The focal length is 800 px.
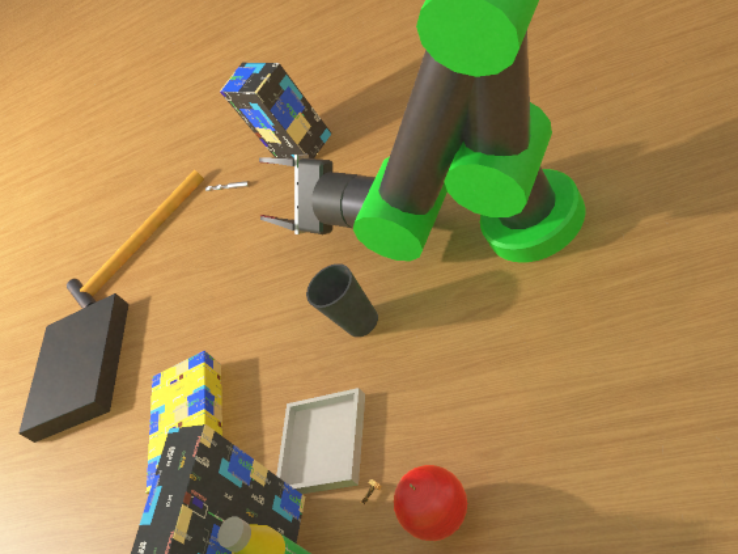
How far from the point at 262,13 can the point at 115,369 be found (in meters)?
0.897

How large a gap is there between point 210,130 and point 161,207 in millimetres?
217

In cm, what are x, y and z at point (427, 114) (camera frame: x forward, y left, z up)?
(82.2, -5.9, 16.6)

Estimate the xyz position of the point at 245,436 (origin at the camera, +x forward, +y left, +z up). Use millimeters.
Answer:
(1027, 160, -207)

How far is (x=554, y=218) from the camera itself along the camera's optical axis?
3.078 ft

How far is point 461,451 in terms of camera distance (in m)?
0.859

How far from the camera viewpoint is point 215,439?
805mm

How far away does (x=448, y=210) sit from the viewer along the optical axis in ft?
3.565

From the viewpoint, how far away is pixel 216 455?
80.2cm

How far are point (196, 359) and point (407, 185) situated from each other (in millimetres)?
401

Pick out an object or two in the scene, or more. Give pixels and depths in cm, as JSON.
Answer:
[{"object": "box", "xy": [76, 369], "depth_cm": 124.3}, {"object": "hammer", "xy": [132, 242], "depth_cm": 141.2}, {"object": "cup", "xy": [348, 307], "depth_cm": 97.7}]

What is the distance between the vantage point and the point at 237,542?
0.745 meters

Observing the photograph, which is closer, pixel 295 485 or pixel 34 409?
pixel 295 485

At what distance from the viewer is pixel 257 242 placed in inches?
49.63

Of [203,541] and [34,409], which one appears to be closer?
[203,541]

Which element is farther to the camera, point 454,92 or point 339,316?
point 339,316

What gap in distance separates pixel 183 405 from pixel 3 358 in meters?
0.577

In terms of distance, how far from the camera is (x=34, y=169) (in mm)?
1883
